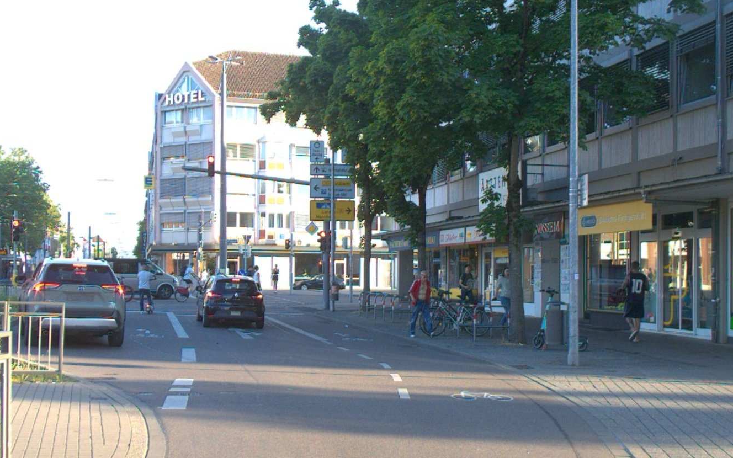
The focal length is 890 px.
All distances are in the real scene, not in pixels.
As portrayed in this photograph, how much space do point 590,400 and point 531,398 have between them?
700mm

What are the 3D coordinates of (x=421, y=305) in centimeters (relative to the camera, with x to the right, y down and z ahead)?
(136, 179, 2195)

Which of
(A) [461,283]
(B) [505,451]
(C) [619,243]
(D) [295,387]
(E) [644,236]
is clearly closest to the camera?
(B) [505,451]

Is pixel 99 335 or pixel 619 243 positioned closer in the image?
pixel 99 335

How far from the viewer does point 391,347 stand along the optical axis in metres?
19.5

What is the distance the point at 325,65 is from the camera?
2598cm

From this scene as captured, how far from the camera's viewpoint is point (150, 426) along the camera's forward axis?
822 centimetres

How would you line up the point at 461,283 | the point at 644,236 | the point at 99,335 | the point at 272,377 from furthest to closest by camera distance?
the point at 461,283 > the point at 644,236 > the point at 99,335 > the point at 272,377

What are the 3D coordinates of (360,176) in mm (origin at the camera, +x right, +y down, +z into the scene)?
(-222, -1857, 33190)

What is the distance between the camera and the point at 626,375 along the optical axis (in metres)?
13.7

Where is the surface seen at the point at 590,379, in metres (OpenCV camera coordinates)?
(3.27, 2.11, 13.09)

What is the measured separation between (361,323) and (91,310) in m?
11.9

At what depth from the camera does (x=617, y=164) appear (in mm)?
24212

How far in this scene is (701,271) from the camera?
2345 centimetres

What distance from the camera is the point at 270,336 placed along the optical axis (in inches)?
866

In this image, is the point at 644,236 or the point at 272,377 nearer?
the point at 272,377

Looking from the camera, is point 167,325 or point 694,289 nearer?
point 694,289

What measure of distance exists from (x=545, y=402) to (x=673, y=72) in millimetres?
13614

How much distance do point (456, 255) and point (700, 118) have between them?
17187mm

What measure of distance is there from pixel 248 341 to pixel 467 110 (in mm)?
7068

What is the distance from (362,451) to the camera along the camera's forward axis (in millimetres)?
7374

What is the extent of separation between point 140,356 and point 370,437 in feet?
28.5

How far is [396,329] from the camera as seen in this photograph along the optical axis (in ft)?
80.3
